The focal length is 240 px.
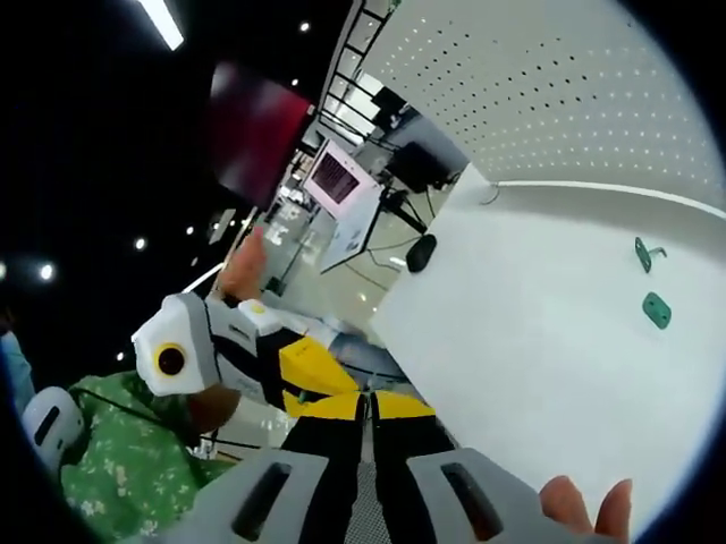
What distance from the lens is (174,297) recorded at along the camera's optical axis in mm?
136

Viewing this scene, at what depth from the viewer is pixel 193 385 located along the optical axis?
14.1 centimetres

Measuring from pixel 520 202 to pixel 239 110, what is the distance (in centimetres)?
74.9

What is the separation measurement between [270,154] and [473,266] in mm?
663

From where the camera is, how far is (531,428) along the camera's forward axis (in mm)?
181

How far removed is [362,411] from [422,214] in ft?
8.51

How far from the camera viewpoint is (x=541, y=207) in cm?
31.3

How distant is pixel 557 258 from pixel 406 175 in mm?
2564

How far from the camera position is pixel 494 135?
0.31 metres

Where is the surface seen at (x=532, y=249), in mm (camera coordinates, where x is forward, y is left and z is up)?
(302, -254, 47)

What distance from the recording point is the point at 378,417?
0.08 metres

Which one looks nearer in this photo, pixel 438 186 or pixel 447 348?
pixel 447 348

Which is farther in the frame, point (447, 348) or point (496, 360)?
point (447, 348)

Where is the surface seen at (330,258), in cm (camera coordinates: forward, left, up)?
(86.0, 13.1, 7.8)

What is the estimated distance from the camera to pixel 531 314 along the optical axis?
26.1cm

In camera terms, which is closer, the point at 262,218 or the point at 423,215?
the point at 423,215

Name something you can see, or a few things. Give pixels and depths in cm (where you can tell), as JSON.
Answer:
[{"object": "mounting plate", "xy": [656, 308]}, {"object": "white table", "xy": [533, 351], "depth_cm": 23.3}, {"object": "hook assembly", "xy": [648, 255]}]

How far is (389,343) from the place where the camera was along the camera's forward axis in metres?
0.50
